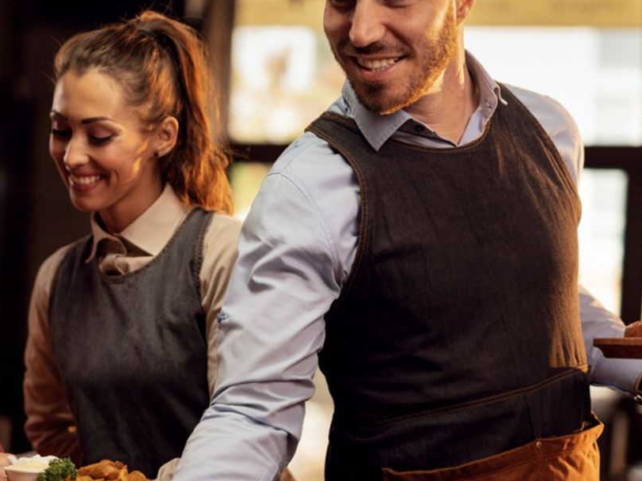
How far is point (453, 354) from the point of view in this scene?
1947mm

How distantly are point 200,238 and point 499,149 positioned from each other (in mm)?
621

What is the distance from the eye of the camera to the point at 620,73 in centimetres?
766

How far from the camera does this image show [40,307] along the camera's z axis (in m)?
2.59

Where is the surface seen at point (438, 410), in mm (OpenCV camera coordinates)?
(170, 246, 1931)

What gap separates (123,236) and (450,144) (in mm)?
713

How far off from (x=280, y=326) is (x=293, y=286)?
0.22ft

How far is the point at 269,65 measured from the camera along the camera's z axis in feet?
27.2

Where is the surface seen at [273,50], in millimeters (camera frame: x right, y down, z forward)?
(-296, -1178, 8283)

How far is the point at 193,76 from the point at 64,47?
0.26m

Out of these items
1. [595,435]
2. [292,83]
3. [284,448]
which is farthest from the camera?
[292,83]

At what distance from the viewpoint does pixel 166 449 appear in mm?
2306

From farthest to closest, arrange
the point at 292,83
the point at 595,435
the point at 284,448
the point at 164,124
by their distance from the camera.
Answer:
the point at 292,83 > the point at 164,124 > the point at 595,435 > the point at 284,448

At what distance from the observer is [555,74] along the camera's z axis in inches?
303

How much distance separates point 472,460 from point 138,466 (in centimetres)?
66

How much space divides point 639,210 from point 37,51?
3897 millimetres

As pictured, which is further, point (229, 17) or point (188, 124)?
point (229, 17)

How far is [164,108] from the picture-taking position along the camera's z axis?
2544 millimetres

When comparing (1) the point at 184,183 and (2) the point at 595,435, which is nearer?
(2) the point at 595,435

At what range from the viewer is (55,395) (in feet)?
8.57

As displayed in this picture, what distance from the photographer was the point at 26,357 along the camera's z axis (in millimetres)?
2649

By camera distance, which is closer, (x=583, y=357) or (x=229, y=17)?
(x=583, y=357)

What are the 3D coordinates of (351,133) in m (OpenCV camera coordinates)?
(0.05, -0.16, 2.04)
